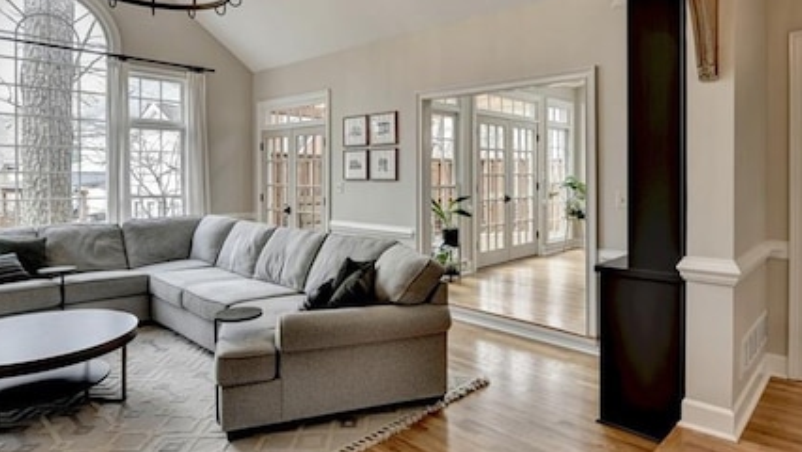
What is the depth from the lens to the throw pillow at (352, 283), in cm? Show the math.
Edge pixels: (350, 258), (350, 307)
Physical size across the view: about 28.5 cm
Apparent size = 307 - 258 = 49 px
Focal length: about 530 px
Distance from the camera = focal length * physical size / apparent size = 530 * 28.5 / 49 = 308.3 cm
